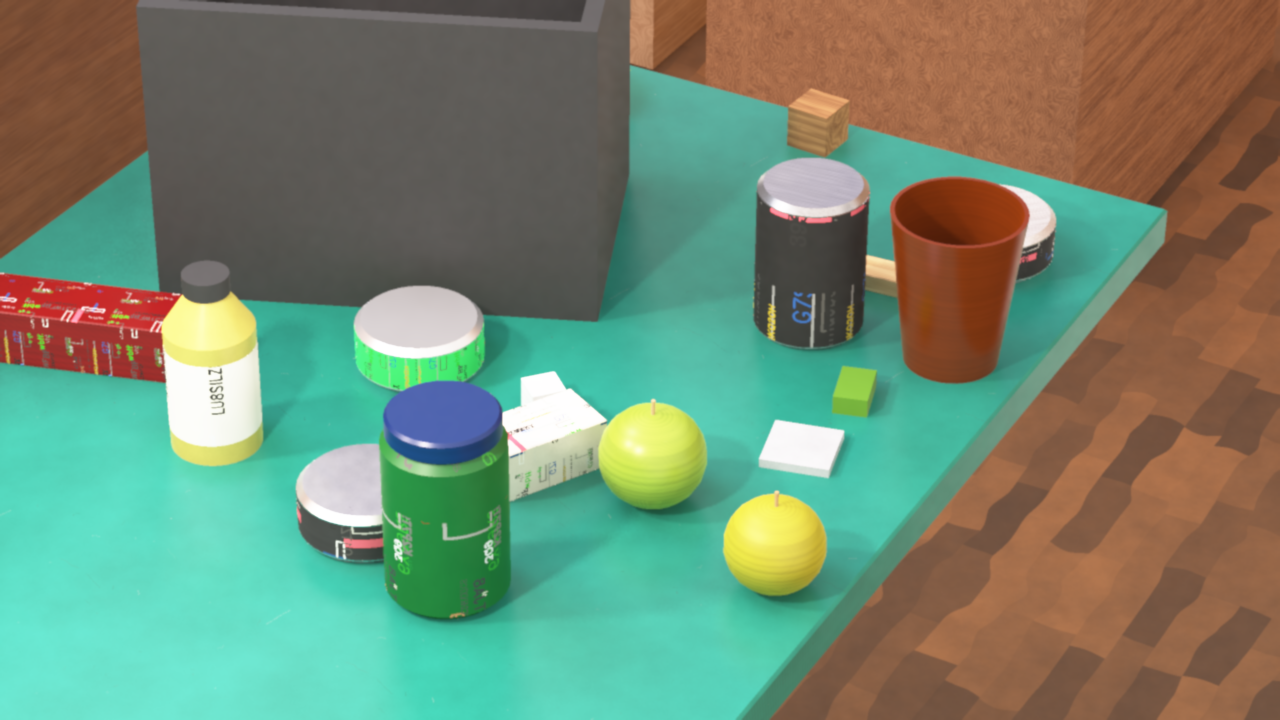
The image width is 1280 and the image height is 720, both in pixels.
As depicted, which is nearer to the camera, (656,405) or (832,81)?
(656,405)

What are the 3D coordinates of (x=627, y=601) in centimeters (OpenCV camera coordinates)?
(-0.7, 14.5, 209.1)

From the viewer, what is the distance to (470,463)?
2.016m

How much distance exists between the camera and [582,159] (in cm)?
228.3

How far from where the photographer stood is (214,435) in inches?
86.39

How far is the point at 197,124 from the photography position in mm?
2299

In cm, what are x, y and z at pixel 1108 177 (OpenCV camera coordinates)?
(54.7, -21.3, 407.4)

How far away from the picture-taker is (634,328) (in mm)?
2345

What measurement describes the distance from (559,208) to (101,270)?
334 millimetres

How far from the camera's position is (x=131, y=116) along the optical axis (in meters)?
2.830

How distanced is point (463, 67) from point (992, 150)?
1813 mm

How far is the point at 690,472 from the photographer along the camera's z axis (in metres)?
2.142

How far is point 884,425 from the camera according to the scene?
7.380ft

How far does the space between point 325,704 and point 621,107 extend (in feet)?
1.919

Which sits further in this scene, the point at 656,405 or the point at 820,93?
the point at 820,93

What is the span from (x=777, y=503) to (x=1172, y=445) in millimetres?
1808

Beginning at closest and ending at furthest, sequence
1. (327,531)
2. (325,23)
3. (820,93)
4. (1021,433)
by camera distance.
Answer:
(327,531), (325,23), (820,93), (1021,433)
